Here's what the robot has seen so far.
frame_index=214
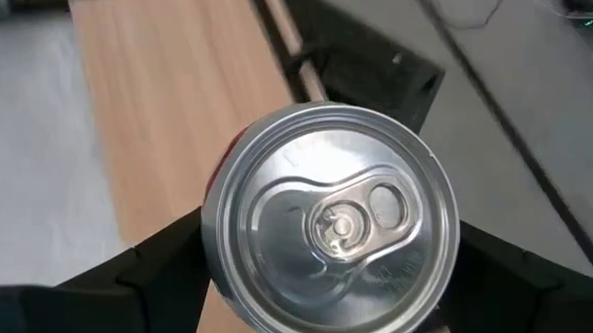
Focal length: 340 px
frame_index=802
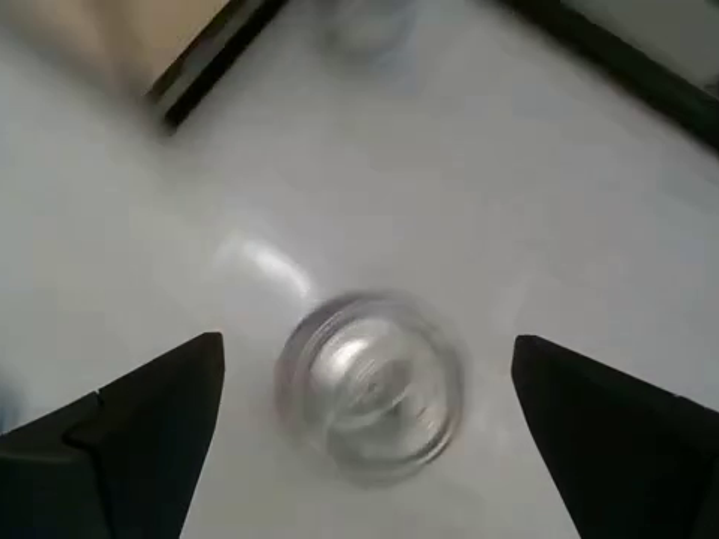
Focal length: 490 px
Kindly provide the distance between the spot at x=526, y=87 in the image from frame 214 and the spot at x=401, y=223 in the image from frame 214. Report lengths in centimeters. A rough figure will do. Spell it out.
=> one hundred eighty-two centimetres
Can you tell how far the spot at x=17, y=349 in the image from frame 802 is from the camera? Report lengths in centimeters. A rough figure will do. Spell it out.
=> twenty-four centimetres
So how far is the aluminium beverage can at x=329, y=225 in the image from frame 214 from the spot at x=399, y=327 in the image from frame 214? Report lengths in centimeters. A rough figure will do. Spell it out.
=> three centimetres
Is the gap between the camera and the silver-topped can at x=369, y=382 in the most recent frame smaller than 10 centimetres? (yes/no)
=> no
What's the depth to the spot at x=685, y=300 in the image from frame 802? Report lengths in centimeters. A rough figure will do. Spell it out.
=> twenty-eight centimetres
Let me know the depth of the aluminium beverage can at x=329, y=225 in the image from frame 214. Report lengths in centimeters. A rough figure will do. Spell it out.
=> eight centimetres
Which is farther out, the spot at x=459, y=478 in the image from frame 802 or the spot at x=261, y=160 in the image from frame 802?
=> the spot at x=261, y=160 in the image from frame 802
